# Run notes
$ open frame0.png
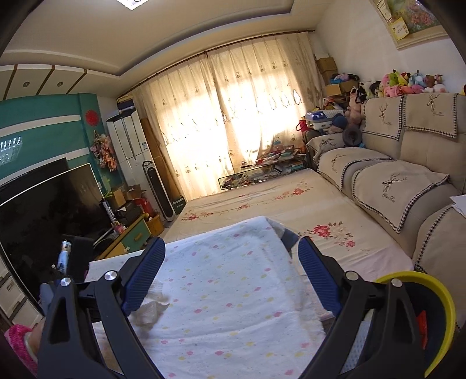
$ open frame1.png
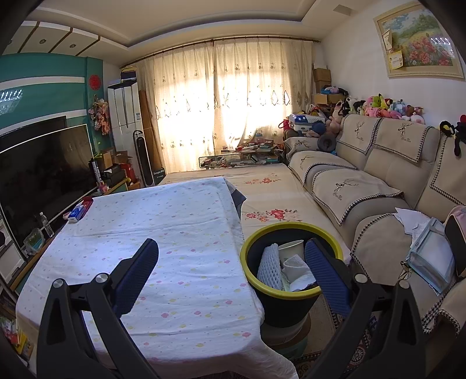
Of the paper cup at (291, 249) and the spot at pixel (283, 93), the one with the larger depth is the spot at pixel (283, 93).
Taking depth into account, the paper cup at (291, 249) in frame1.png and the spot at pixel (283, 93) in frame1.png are 9.1 ft apart.
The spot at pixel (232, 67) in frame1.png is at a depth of 7.7 ft.
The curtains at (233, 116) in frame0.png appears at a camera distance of 8.2 ft.
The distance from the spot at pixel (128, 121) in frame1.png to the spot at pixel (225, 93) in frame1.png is 5.1 ft.
